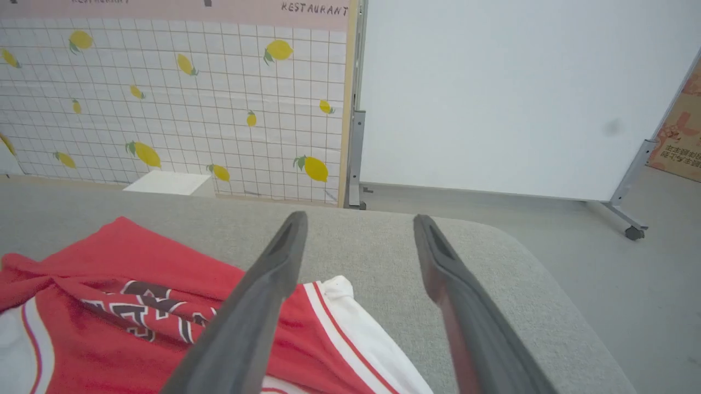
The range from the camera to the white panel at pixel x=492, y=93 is 0.939m.
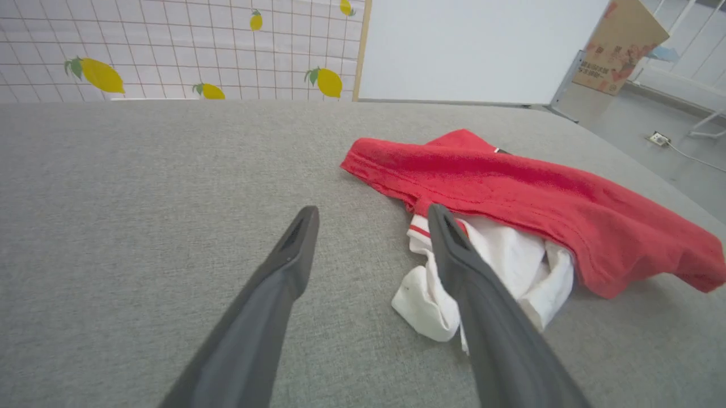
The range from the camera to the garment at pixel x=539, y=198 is 0.193m.
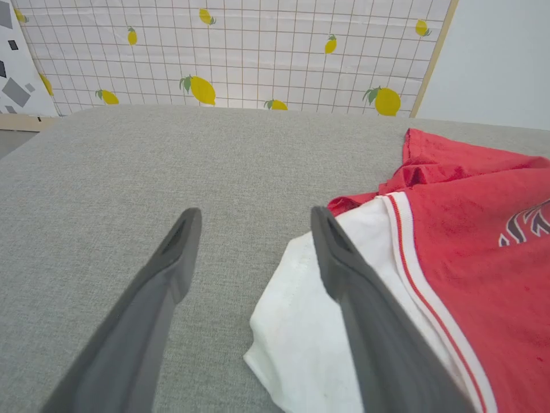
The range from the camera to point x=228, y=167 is 0.277m.
